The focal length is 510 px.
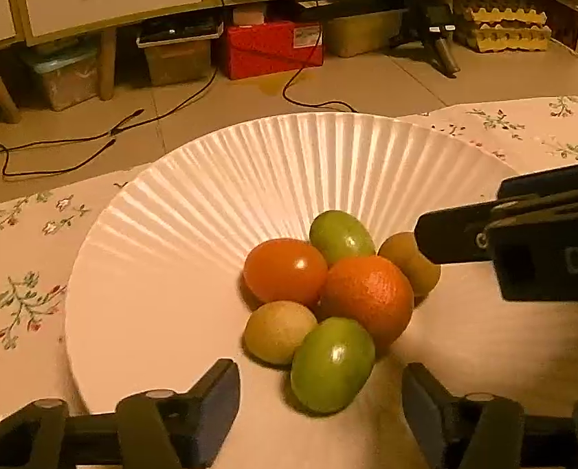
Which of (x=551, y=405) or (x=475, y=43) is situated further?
(x=475, y=43)

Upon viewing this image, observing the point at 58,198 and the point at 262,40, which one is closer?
the point at 58,198

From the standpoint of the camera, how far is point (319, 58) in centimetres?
115.5

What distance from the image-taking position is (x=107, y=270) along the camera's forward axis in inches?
7.70

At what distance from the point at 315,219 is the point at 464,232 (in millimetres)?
81

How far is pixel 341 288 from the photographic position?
18.7 cm

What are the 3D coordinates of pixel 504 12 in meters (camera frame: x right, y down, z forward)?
(0.578, -0.616, 1.223)

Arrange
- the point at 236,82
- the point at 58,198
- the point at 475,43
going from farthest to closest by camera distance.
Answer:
the point at 475,43 → the point at 236,82 → the point at 58,198

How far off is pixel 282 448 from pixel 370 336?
51 mm

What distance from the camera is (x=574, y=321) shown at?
0.570ft

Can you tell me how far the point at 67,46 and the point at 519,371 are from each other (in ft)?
3.588

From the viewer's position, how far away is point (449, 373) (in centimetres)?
18.6

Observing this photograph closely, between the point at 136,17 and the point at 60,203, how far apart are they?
822mm

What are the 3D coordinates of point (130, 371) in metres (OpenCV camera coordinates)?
(-0.055, 0.046, 0.166)

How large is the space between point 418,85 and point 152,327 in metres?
1.052

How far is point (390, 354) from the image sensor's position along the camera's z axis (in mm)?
199

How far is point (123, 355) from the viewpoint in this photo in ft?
0.561

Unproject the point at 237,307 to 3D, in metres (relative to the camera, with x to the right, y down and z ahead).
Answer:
(-0.022, 0.031, 0.214)

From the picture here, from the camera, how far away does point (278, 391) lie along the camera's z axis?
0.601 feet

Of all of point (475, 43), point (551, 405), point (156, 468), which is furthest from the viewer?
point (475, 43)

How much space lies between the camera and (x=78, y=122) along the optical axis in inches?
39.76
